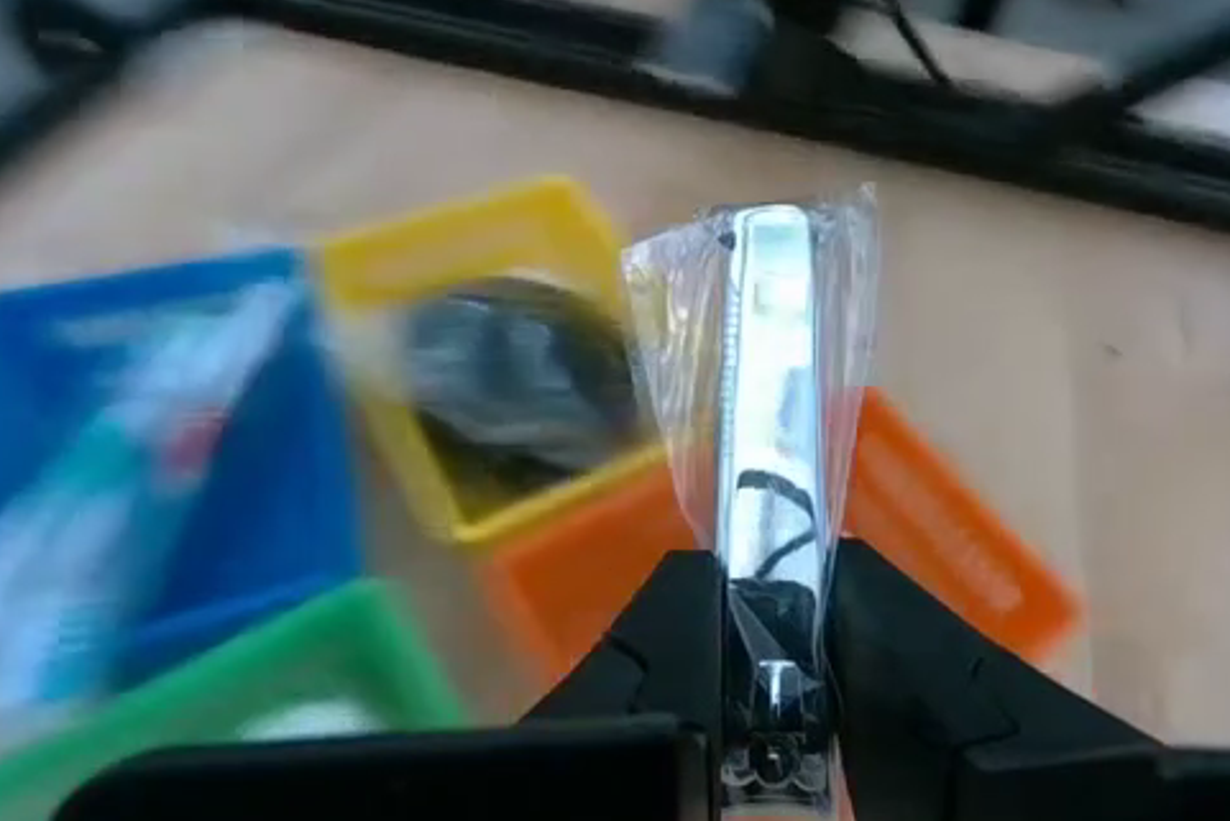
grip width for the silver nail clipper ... 0.5 in.
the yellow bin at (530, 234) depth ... 14.6 in.
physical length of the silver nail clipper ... 2.8 in.
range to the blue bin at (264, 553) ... 11.6 in.
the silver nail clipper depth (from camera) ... 4.0 in.
